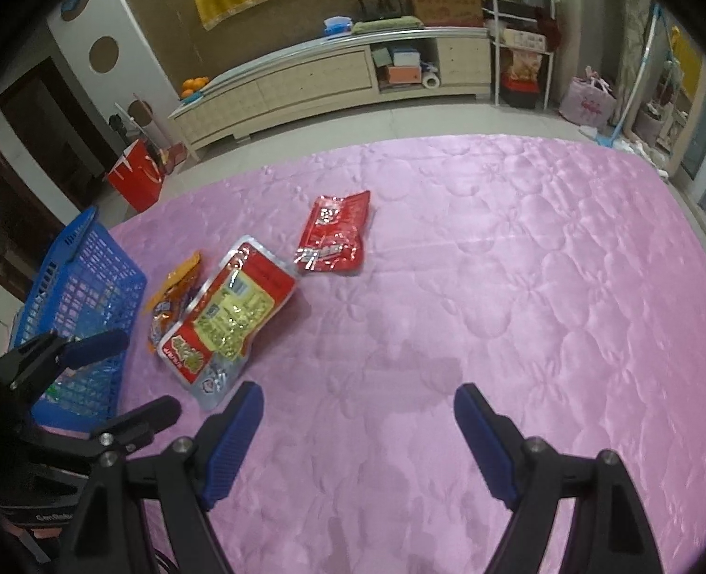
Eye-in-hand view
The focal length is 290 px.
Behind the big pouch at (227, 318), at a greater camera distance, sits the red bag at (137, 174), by 98 centimeters.
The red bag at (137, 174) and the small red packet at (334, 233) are 167 centimeters apart.
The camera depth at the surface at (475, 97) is 121 centimeters.
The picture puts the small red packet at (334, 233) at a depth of 27 centimeters.
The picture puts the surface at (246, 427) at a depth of 9 centimeters.
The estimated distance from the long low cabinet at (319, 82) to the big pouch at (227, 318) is 140 centimeters.
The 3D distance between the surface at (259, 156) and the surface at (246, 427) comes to 145 centimeters.
